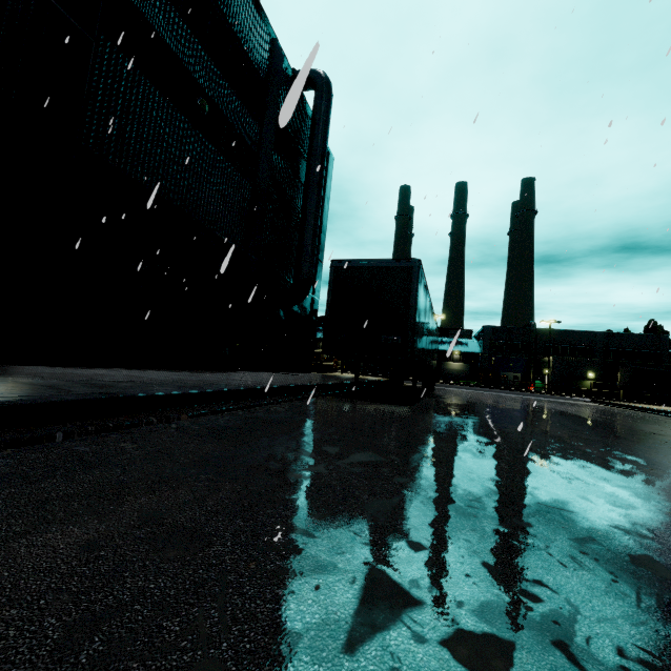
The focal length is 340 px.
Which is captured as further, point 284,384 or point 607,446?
point 284,384

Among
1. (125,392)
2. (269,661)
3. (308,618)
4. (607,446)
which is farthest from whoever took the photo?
(607,446)

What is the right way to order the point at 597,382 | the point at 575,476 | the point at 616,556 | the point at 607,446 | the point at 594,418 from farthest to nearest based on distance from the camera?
the point at 597,382 > the point at 594,418 > the point at 607,446 > the point at 575,476 > the point at 616,556

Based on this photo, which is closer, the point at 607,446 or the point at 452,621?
the point at 452,621

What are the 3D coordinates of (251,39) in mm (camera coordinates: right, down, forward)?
(-3403, -12048, 13723)

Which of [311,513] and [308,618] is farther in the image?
[311,513]

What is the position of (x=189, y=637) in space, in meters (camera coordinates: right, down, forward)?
(-0.44, 0.92, 1.02)

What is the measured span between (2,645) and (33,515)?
2.87 feet

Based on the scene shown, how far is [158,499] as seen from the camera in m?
1.95

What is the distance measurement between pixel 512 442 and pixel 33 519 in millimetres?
5389

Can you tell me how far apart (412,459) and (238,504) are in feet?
6.63

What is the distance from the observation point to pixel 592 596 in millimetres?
1426

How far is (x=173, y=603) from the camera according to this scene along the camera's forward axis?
1.16 m

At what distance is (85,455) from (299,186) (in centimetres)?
1879

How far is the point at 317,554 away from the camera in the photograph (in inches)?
60.5

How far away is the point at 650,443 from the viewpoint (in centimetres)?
644

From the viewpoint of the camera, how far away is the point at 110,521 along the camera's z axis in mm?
1652

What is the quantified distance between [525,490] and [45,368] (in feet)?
26.8

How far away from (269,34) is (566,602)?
66.1ft

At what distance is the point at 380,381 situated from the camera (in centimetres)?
2123

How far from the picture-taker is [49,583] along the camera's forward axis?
3.91 feet

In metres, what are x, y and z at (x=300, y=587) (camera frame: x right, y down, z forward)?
(-0.14, 0.98, 1.30)

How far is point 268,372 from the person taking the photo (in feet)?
51.6
